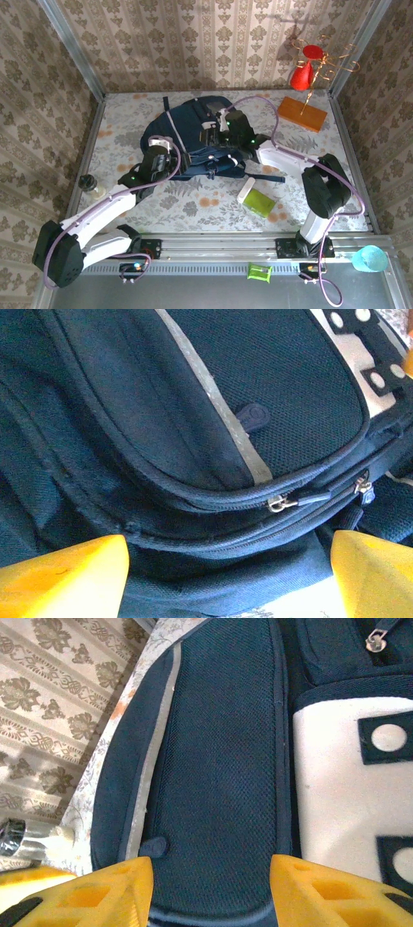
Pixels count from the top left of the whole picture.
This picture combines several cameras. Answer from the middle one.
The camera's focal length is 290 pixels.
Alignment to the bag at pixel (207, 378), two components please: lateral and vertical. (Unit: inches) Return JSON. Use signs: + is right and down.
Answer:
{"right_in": -0.4, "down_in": -1.6}
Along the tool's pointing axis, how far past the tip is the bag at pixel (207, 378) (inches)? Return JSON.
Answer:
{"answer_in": 2.7}
